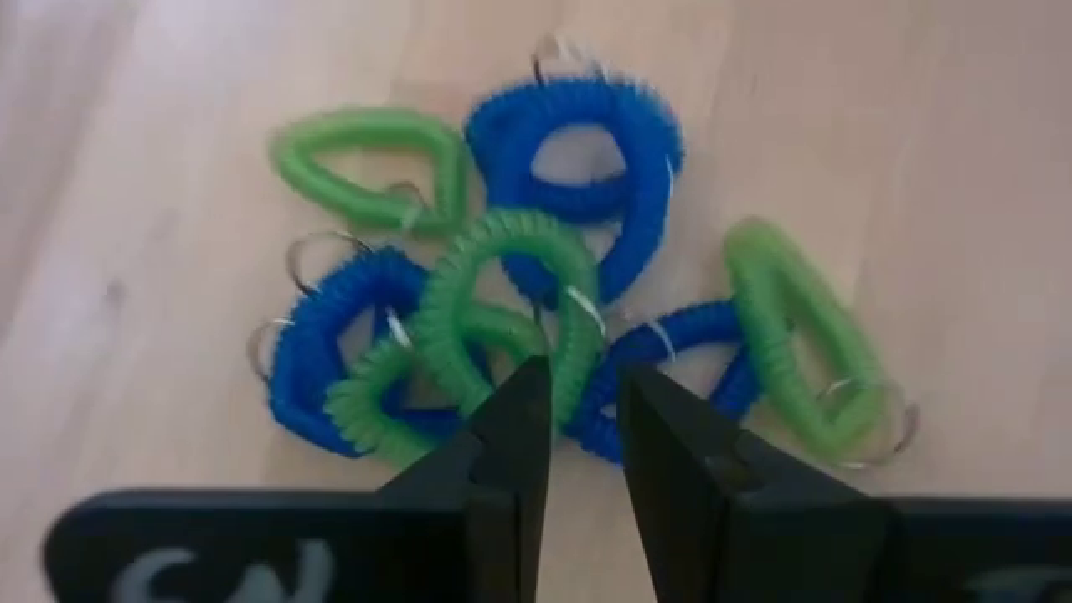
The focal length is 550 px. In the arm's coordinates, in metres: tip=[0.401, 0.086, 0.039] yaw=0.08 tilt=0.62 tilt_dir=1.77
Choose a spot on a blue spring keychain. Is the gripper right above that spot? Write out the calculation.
Blue spring keychain: pixel (541, 106)
Going straight down, the gripper lands at: (587, 404)
Error right in the picture ≈ -0.011 m
Error up in the picture ≈ 0.074 m
Picture right, in the arm's axes = (cos(yaw), sin(yaw)) = (cos(0.08), sin(0.08)) = (0.997, 0.080)
Picture up, in the arm's axes = (-sin(yaw), cos(yaw)) = (-0.080, 0.997)
Move = error right × picture right + error up × picture up = -0.011 × (0.997, 0.080) + 0.074 × (-0.080, 0.997) = (-0.017, 0.073) m
New position = tip + move = (0.401, 0.086) + (-0.017, 0.073) = (0.384, 0.159) m
Distance to move = √((-0.017)² + 0.073²) = 0.075 m
Lined up (within 0.02 m)? 0.075 ≥ 0.02, so no
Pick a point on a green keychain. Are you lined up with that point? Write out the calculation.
Green keychain: pixel (783, 295)
Going straight down, the gripper lands at: (587, 404)
Error right in the picture ≈ 0.050 m
Error up in the picture ≈ 0.028 m
Picture right, in the arm's axes = (cos(yaw), sin(yaw)) = (cos(0.08), sin(0.08)) = (0.997, 0.080)
Picture up, in the arm's axes = (-sin(yaw), cos(yaw)) = (-0.080, 0.997)
Move = error right × picture right + error up × picture up = 0.050 × (0.997, 0.080) + 0.028 × (-0.080, 0.997) = (0.048, 0.032) m
New position = tip + move = (0.401, 0.086) + (0.048, 0.032) = (0.449, 0.118) m
Distance to move = √(0.048² + 0.032²) = 0.058 m
Lined up (within 0.02 m)? 0.058 ≥ 0.02, so no
